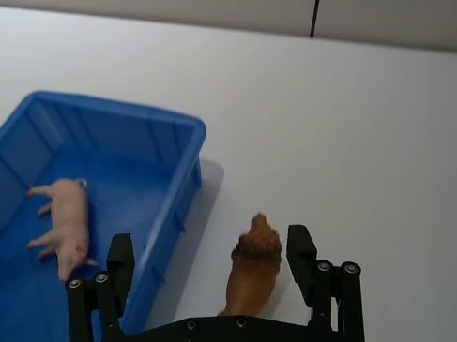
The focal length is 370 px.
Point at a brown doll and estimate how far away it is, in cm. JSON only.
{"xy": [257, 261], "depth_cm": 24.2}
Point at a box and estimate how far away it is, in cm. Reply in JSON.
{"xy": [117, 106], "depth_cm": 33.1}
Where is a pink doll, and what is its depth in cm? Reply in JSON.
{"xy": [68, 218], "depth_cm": 30.7}
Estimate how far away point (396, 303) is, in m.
0.274
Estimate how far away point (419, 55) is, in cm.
42.4
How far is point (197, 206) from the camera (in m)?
0.340
